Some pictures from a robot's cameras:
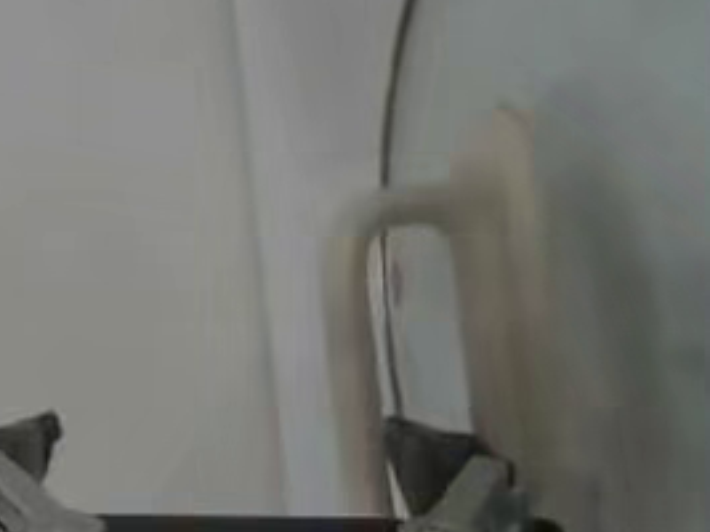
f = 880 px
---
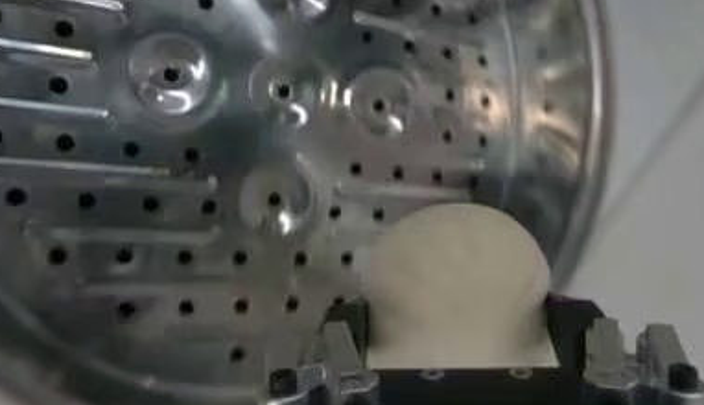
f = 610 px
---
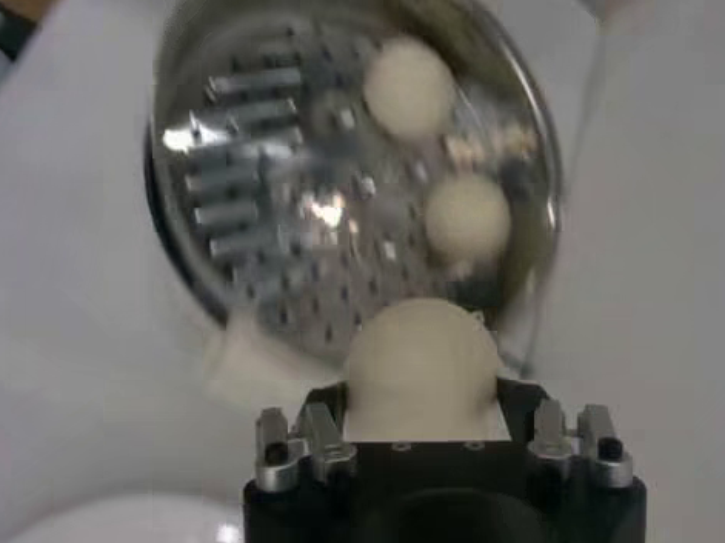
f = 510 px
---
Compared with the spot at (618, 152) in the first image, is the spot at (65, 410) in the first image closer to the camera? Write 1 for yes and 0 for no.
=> 0
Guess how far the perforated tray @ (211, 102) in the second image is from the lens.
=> 28.5 cm
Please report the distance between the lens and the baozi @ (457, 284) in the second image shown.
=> 21.4 cm
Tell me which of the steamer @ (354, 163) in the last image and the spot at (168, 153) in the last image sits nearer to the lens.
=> the spot at (168, 153) in the last image
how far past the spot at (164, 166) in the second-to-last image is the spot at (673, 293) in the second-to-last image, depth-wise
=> 19.3 cm
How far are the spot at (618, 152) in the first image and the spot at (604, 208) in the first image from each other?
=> 1.4 cm
